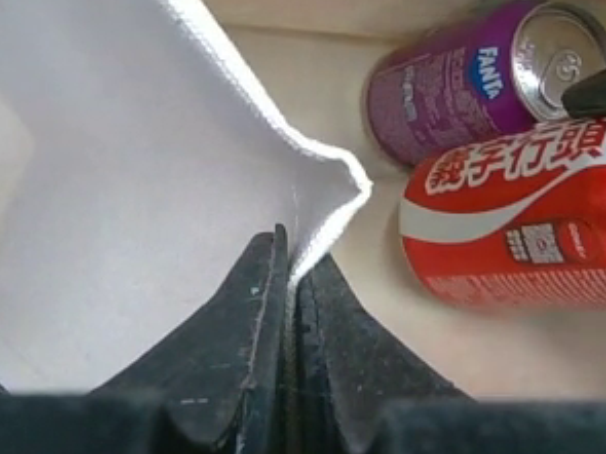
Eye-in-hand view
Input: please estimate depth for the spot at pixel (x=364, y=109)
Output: The depth is 0.371 m.
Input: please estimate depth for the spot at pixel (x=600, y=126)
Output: The depth is 0.241 m.
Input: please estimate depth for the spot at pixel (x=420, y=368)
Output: The depth is 0.087 m.
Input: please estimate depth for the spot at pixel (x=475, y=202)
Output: The depth is 0.274 m.
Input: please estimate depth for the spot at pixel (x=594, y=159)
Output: The depth is 0.235 m.
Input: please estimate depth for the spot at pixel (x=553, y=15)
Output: The depth is 0.294 m.
